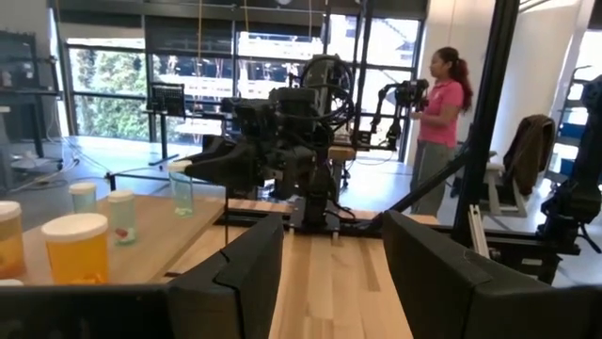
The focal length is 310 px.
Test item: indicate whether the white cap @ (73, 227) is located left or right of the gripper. left
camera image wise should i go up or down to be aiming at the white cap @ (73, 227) down
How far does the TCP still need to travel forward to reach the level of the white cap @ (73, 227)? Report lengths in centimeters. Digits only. 12.1
